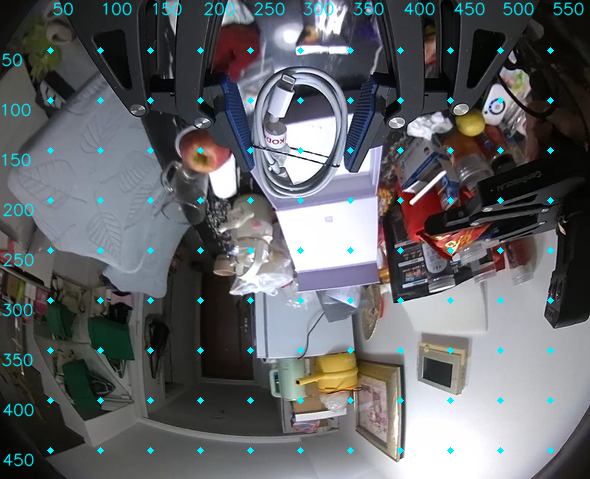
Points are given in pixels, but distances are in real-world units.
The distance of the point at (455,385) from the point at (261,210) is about 29.3 inches.
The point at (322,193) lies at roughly 19.0 inches from the camera.
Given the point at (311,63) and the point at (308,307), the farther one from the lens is the point at (308,307).
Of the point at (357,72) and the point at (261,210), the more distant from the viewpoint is the point at (261,210).
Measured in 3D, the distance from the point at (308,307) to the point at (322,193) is 31.5 inches.
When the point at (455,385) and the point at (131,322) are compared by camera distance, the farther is the point at (131,322).
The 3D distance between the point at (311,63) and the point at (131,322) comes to 82.1 inches.
